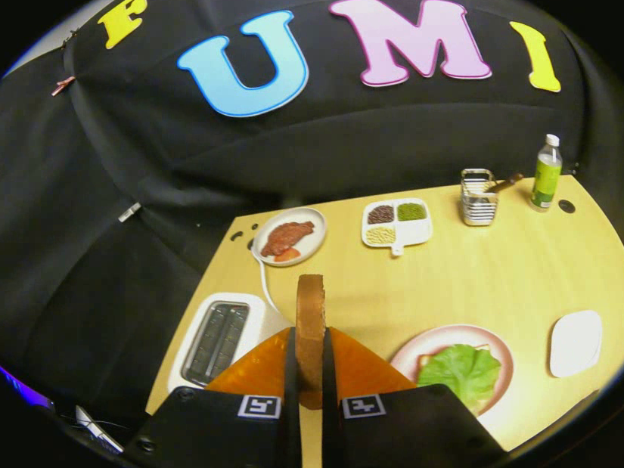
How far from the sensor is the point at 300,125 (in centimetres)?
59.3

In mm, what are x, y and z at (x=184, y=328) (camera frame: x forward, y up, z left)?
(536, -279, 328)

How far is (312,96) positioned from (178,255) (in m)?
0.831

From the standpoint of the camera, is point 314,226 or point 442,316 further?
point 314,226

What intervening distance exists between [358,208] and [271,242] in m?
0.260

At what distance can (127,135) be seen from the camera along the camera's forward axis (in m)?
0.599

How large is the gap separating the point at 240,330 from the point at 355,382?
0.238m

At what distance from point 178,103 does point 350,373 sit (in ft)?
2.586

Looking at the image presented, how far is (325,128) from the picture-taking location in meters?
0.589

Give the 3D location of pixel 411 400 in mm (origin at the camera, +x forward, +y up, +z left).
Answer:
(60, -65, -34)

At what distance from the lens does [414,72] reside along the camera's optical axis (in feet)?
1.406

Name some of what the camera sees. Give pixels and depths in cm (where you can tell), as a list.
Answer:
- white toaster (216, 342): 26.8 cm
- pink plate (496, 353): 25.1 cm
- wooden table (473, 285): 38.0 cm
- leafy greens (462, 372): 25.2 cm
- green bottle (546, 173)
- white tray (575, 342)

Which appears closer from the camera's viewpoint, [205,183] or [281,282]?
[281,282]

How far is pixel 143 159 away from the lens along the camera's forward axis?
680 mm

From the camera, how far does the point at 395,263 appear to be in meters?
0.492

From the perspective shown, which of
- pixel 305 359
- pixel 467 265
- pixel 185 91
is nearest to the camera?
pixel 305 359

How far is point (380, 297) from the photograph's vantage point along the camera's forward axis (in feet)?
1.450

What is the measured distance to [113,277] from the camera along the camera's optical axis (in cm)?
63.9
